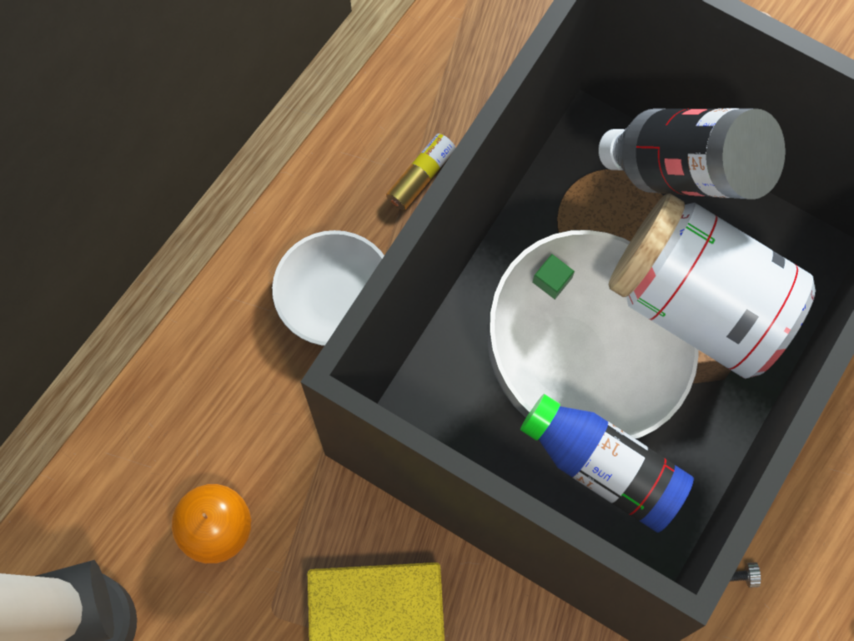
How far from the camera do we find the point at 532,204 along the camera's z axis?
121.3cm

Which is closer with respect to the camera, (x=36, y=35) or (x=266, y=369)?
(x=266, y=369)

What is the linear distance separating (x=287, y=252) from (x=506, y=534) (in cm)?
31.6

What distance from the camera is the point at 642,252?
984 millimetres

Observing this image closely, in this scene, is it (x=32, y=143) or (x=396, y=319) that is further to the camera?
(x=32, y=143)

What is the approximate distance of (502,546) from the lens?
1.056 m

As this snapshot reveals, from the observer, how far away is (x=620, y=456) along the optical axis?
0.965m

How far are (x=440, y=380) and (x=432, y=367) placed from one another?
13 millimetres

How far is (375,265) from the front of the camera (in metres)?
1.183

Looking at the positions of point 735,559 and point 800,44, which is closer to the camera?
point 735,559

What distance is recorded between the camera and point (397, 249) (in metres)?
0.970

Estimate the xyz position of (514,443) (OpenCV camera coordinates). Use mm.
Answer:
(70, 98, 1150)

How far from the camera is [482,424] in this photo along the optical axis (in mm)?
1155

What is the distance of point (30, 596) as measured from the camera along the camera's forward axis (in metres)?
0.861

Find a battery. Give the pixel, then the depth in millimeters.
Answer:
(420, 172), 1204 millimeters

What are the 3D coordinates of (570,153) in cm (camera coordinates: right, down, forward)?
(12.2, -14.3, 122.8)

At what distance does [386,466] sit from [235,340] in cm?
21.3

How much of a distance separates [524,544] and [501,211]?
327 mm
